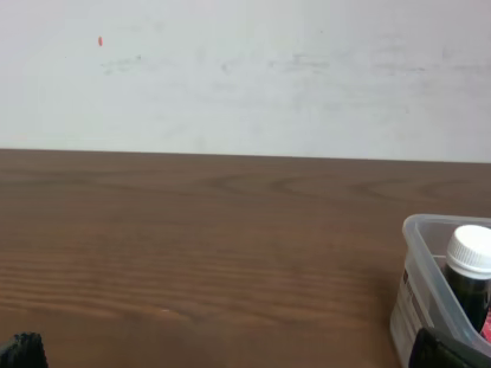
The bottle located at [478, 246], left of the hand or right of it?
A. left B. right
B

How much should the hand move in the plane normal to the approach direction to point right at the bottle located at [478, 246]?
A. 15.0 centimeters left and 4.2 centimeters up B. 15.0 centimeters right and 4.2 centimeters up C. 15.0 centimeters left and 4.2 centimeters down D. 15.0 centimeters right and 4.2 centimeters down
D

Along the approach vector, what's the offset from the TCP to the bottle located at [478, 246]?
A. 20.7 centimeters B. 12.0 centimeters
B

